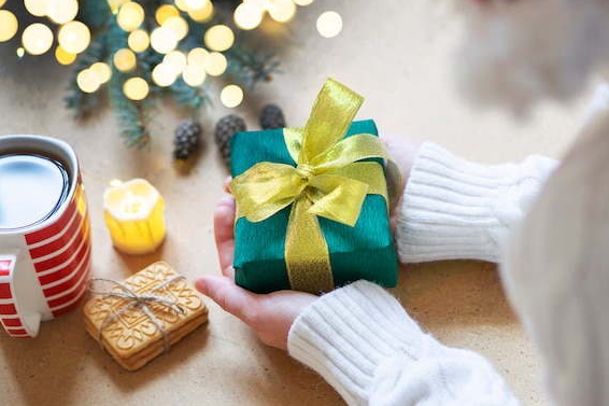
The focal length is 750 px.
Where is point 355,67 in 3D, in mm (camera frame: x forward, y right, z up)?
(1028, 70, 187)

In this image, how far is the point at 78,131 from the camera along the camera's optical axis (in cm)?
96

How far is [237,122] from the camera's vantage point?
3.03 feet

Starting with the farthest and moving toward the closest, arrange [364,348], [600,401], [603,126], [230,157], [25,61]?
1. [25,61]
2. [230,157]
3. [364,348]
4. [600,401]
5. [603,126]

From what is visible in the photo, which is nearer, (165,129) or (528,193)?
(528,193)

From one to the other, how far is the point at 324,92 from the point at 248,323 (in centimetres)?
25

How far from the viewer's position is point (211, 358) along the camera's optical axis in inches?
30.4

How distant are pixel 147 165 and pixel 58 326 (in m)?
0.23

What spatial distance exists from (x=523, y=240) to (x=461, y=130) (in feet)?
1.99

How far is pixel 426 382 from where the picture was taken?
0.64 meters

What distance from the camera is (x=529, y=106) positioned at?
31 cm

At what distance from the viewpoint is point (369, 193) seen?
2.43ft

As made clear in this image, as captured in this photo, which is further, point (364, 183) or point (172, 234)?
point (172, 234)

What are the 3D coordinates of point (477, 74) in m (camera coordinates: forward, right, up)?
(0.31, 0.07, 0.05)

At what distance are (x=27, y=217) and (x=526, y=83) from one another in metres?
0.55

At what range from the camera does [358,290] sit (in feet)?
2.37

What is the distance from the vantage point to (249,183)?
0.74 metres

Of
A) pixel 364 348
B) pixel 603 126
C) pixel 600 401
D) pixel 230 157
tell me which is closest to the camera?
pixel 603 126

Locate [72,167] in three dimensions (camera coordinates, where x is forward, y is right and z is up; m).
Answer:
(0.74, -0.23, 0.04)

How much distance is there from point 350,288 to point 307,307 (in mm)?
47

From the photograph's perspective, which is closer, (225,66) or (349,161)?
(349,161)

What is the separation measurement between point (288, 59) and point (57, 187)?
413 millimetres

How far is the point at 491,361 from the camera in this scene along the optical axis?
0.76 m
